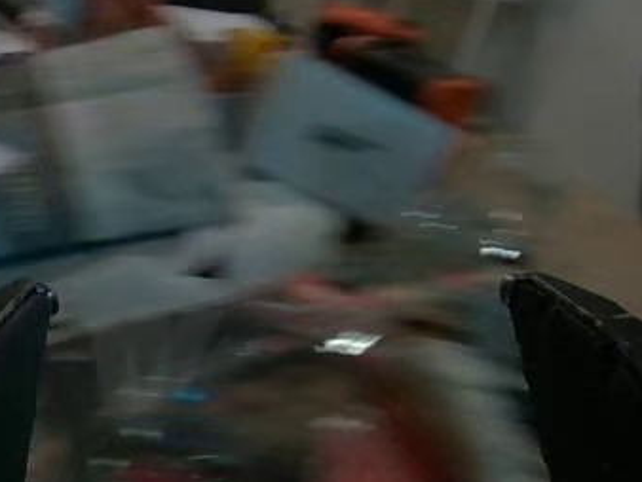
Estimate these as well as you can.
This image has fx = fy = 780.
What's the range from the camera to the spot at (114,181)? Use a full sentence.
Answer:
From the viewpoint of this photo, the spot at (114,181) is 12.5 in away.
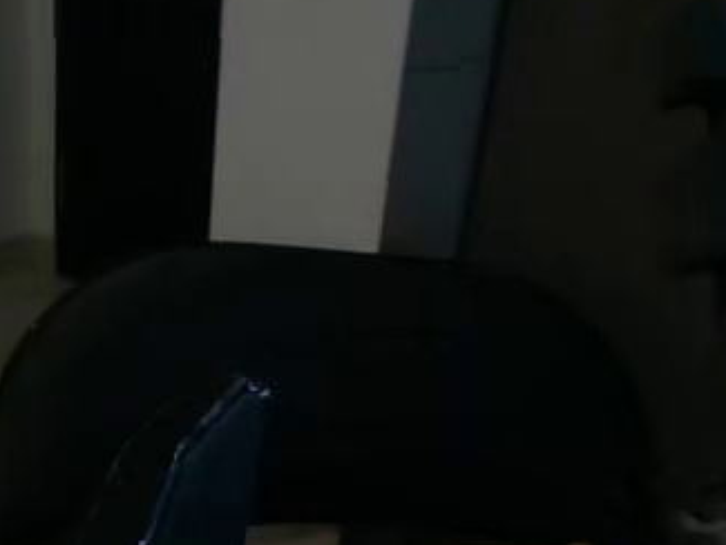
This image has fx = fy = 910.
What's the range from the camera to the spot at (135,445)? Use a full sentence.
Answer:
From the viewpoint of this photo, the spot at (135,445) is 3.5 in away.
